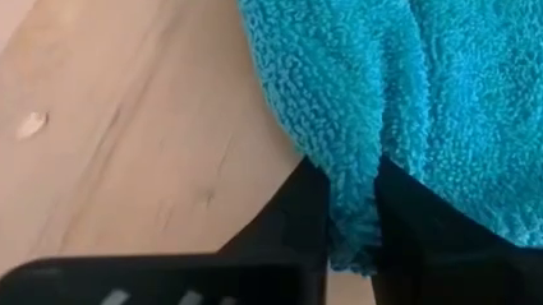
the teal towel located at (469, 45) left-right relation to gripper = Right
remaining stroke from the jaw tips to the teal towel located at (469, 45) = 2.1 cm
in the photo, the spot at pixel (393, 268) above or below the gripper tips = Below
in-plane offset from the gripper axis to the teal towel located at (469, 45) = 3.7 cm right; 2.8 cm up
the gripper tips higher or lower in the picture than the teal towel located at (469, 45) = Lower
